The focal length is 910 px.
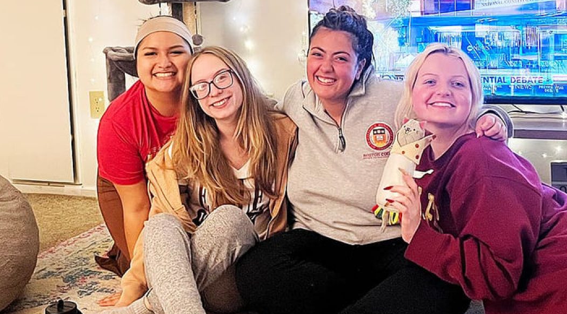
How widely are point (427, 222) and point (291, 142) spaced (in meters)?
0.48

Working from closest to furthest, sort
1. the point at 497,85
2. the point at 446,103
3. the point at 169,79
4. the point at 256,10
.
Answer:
the point at 446,103 → the point at 169,79 → the point at 497,85 → the point at 256,10

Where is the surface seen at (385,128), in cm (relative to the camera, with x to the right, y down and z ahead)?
(26, -7, 231)

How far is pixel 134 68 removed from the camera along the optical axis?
135 inches

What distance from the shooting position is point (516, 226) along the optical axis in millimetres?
1925

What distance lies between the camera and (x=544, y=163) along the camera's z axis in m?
3.39

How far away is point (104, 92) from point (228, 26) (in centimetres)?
72

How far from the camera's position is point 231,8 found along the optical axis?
382 cm

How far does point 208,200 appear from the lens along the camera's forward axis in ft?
7.83

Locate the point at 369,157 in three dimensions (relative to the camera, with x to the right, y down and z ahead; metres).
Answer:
(0.22, 0.00, 2.30)

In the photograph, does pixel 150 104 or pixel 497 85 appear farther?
pixel 497 85

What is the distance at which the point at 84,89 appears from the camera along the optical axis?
422 cm

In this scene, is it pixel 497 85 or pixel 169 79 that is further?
pixel 497 85

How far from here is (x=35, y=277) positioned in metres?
2.97

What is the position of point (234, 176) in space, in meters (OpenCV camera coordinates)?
(-0.13, 0.05, 2.41)

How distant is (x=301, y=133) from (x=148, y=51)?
1.61 ft

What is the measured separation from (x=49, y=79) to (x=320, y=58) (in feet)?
7.40

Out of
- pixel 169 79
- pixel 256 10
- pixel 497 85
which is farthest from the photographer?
pixel 256 10

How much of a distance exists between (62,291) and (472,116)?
4.65ft

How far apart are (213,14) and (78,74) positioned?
767mm

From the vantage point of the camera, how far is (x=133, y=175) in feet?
8.38

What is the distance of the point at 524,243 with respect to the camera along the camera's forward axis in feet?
6.47

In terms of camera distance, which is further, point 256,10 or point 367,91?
point 256,10
